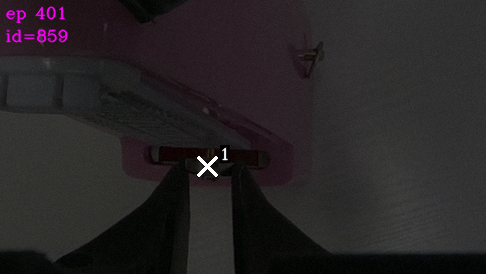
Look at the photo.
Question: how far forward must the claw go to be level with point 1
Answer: 24 millimeters.

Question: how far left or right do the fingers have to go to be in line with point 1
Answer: Left: 3 millimeters.

